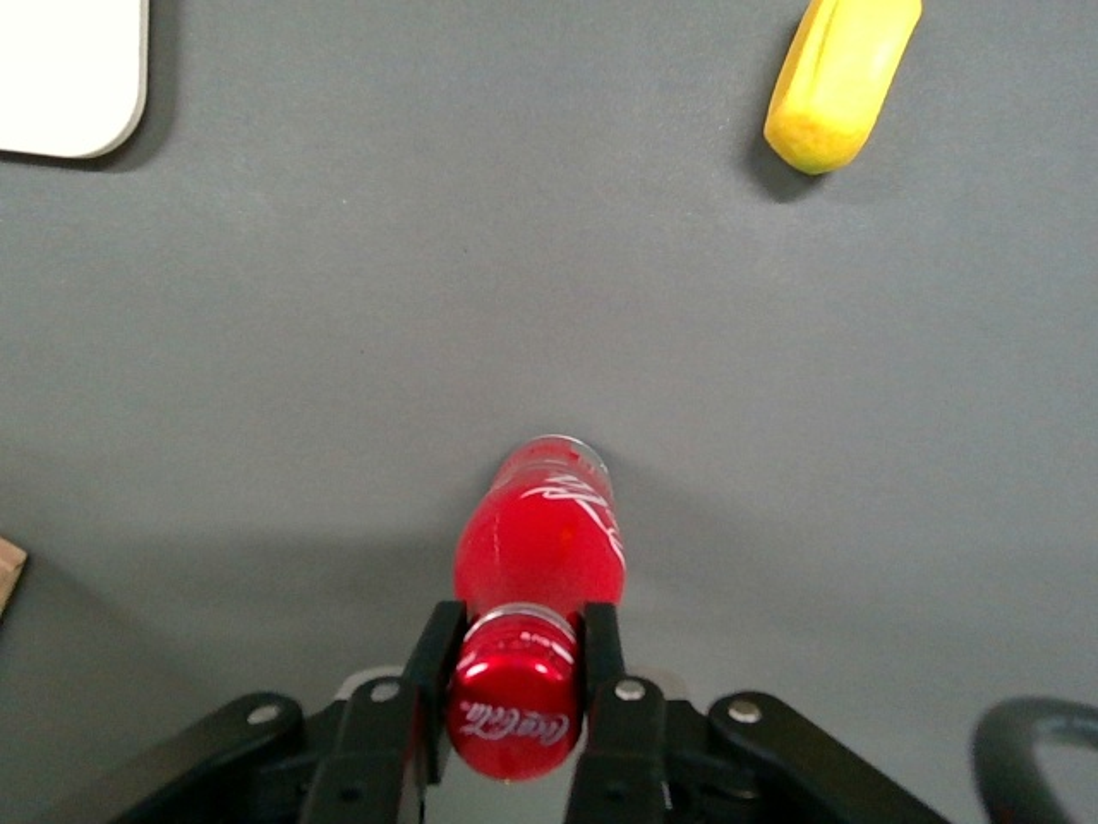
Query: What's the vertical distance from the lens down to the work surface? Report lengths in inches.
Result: About 12.1 inches.
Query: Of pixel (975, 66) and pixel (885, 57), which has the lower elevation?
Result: Pixel (975, 66).
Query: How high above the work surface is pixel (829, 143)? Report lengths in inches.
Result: About 1.5 inches.
